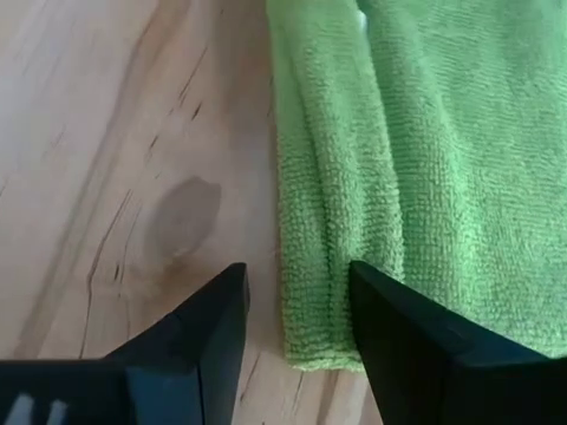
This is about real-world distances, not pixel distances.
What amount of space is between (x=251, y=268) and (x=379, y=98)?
0.209ft

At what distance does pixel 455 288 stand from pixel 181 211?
3.01 inches

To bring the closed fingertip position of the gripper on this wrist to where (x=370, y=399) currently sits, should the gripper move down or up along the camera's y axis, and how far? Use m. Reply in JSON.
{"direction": "down", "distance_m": 0.030}

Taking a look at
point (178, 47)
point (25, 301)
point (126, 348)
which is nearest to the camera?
point (126, 348)

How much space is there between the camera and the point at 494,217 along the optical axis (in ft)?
0.389

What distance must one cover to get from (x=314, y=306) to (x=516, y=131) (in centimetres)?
9.0

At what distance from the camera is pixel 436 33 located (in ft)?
0.432

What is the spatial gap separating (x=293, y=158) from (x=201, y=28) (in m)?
0.046

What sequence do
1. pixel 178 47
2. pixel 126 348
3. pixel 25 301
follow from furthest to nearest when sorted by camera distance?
pixel 178 47
pixel 25 301
pixel 126 348

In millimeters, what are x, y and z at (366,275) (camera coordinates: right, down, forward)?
(20, 15, 95)

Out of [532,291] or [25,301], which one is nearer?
[25,301]

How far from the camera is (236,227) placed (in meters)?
0.101

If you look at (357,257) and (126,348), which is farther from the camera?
(357,257)

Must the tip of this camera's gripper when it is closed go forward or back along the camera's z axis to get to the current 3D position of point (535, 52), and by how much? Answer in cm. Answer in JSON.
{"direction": "forward", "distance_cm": 2.7}

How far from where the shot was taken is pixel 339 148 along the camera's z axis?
10.6 centimetres

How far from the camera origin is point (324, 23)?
0.378 feet

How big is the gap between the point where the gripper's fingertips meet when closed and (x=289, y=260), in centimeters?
1.2

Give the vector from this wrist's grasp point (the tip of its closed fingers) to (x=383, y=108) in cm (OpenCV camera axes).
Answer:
(2.5, -5.1, 0.9)

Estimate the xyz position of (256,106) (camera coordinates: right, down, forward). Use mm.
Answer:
(-8, -30, 109)

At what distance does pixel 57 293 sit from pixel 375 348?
0.075m

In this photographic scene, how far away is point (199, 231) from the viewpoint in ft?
0.321

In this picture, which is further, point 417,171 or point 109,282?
point 417,171

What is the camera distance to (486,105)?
129mm

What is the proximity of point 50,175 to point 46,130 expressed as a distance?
1.2cm

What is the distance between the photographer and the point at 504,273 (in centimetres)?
11.5

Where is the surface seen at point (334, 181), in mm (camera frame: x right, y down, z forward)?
(14, -8, 104)

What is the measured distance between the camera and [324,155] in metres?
0.106
